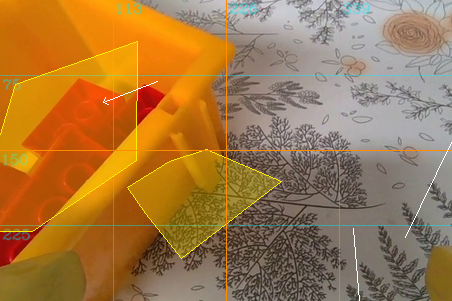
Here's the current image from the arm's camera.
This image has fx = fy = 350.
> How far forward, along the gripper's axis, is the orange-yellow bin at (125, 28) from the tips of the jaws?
Counting only the direction the gripper points, the orange-yellow bin at (125, 28) is ahead of the jaw tips by 92 mm.
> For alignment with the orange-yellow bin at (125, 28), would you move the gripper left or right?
With the gripper as reference, the orange-yellow bin at (125, 28) sits to the left.
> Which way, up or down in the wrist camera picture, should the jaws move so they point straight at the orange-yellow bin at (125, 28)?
To face the orange-yellow bin at (125, 28) head-on, the arm should shift in its camera frame up.
